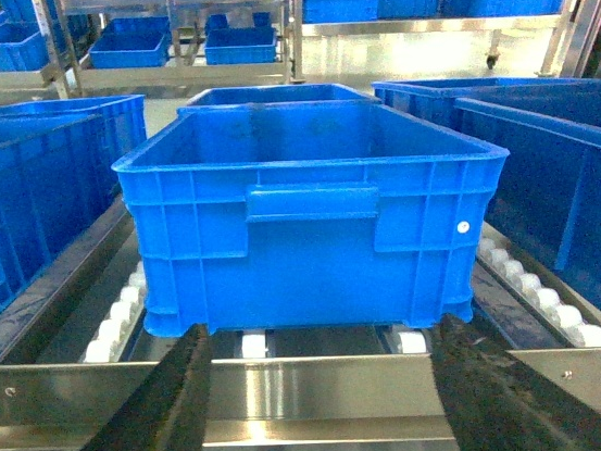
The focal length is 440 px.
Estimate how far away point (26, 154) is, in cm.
52.1
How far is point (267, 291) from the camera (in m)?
0.40
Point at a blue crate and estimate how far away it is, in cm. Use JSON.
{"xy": [259, 205], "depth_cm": 34.4}
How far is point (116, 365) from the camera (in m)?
0.36
